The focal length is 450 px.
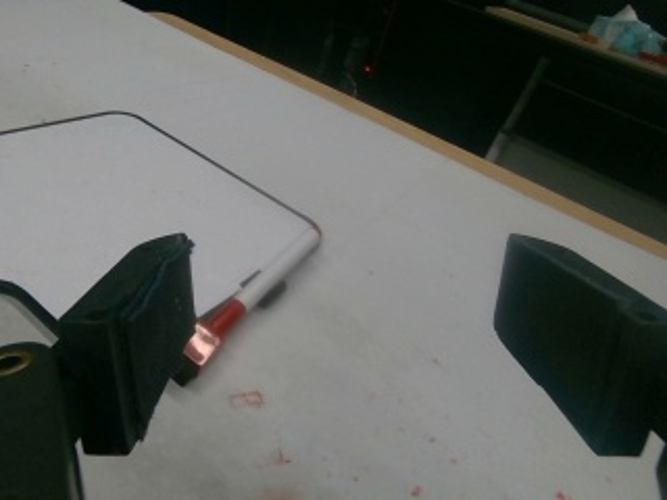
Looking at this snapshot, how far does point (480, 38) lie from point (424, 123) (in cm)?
36.1

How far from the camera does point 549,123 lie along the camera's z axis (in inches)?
62.05

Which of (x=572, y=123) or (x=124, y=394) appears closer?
(x=124, y=394)

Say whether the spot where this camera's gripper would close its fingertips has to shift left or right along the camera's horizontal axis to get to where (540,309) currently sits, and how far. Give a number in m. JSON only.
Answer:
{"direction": "right", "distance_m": 0.038}

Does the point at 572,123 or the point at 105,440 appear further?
the point at 572,123

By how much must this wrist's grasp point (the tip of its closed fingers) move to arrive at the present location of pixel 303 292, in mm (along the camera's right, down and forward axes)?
(-20, 17, 136)

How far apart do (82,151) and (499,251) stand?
30.2 cm

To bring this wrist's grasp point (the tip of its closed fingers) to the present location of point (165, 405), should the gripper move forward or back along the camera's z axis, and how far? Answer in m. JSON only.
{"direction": "forward", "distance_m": 0.063}

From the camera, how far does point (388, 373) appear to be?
221mm

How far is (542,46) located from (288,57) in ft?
2.70

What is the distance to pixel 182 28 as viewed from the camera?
2.066 feet

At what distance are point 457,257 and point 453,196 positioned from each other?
0.09m

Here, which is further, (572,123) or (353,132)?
(572,123)

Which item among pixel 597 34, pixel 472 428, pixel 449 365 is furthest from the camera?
pixel 597 34

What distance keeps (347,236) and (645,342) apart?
0.24m

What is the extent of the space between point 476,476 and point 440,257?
154 millimetres

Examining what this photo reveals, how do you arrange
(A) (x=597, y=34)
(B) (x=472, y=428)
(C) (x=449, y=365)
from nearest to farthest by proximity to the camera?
1. (B) (x=472, y=428)
2. (C) (x=449, y=365)
3. (A) (x=597, y=34)

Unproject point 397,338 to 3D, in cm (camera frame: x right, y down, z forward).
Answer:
(3.3, 4.7, 24.1)

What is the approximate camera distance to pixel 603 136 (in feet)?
4.98

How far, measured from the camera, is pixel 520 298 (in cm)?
9.7

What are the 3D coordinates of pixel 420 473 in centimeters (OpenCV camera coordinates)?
(3.5, 9.0, 18.4)

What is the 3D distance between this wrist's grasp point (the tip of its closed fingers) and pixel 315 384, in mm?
106

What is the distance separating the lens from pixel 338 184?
0.36 m

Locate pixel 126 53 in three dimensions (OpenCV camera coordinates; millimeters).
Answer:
(-214, -204, 455)

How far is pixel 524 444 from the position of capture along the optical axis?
0.689 ft

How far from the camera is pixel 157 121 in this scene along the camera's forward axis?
35.8 centimetres

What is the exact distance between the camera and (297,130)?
41.7 centimetres
